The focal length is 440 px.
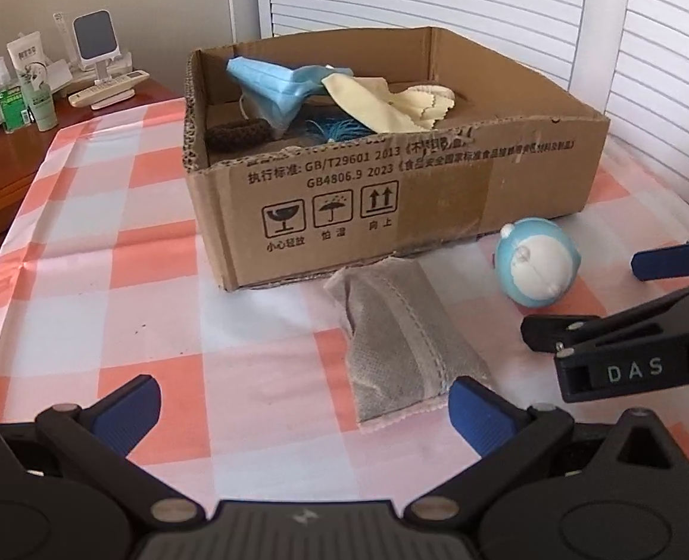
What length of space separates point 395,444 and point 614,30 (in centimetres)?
47.0

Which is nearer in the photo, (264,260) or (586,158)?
(264,260)

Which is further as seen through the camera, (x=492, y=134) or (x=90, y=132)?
(x=90, y=132)

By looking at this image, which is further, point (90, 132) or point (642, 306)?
point (90, 132)

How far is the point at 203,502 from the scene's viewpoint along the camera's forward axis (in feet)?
0.508

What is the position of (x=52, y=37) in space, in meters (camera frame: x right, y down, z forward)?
(-0.570, -0.489, 0.643)

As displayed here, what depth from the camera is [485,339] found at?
21.3 cm

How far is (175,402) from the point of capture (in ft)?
0.615

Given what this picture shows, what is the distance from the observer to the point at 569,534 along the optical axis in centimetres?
5.1

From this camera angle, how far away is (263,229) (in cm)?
20.9

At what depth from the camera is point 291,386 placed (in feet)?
0.644

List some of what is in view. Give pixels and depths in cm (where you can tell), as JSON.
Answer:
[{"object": "blue face mask", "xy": [277, 83], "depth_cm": 29.9}, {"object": "box", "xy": [429, 196], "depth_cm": 22.7}, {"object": "yellow cloth", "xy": [387, 103]}, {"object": "grey fabric pouch", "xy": [399, 342], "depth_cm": 18.4}]

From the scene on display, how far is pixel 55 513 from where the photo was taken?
0.049m

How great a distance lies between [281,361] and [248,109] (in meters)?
0.232

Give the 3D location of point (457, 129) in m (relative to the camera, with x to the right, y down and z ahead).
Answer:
(0.057, -0.074, 0.206)

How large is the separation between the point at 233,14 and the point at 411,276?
3.100 feet

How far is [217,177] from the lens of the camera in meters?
0.180

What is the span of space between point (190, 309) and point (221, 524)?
18.5cm
